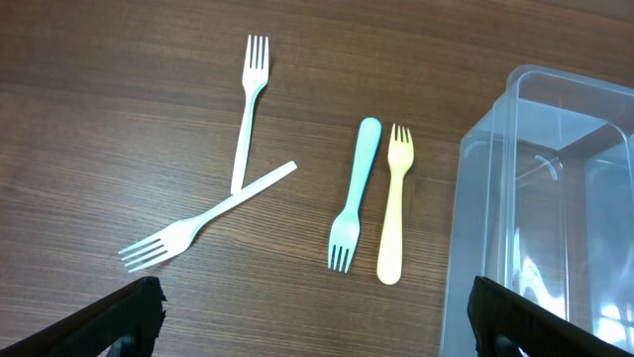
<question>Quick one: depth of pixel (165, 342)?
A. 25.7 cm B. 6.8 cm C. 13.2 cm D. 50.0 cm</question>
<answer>A</answer>
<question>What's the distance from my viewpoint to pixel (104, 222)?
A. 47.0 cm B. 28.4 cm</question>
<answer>B</answer>
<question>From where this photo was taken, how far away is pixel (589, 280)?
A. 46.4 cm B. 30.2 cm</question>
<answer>B</answer>
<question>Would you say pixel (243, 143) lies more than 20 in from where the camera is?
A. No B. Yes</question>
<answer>A</answer>
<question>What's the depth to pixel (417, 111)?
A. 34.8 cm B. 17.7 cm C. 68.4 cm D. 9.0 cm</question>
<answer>A</answer>
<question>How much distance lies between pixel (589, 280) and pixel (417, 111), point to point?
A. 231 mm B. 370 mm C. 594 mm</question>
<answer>A</answer>
